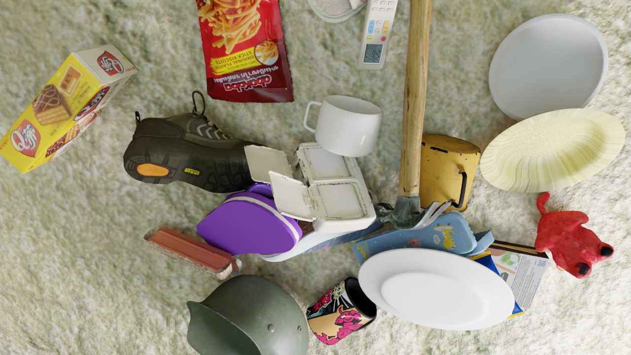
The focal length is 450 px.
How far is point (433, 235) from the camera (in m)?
0.674
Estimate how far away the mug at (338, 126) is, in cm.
67.7
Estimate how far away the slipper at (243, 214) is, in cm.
73.8
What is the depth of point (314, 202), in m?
0.625
